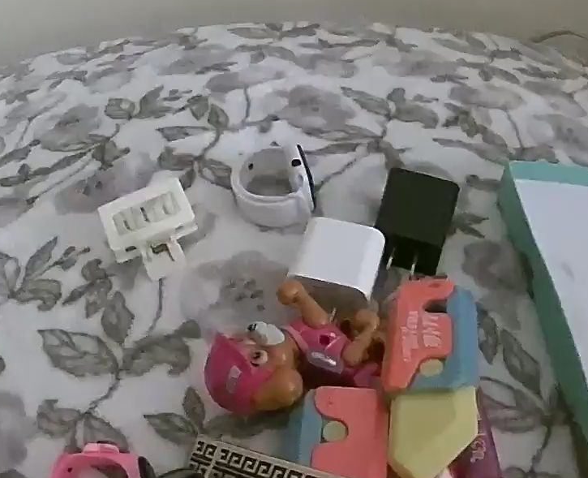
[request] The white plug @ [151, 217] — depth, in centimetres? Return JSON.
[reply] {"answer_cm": 27.7}
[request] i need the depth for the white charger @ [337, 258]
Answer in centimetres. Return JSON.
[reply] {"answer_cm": 24.5}
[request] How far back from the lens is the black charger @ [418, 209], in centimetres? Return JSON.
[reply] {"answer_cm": 26.8}
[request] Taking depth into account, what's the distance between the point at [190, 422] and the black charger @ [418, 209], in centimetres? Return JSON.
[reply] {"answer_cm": 16.2}
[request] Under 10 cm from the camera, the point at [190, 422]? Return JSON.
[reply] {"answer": false}
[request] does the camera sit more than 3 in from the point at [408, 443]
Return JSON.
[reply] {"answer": true}
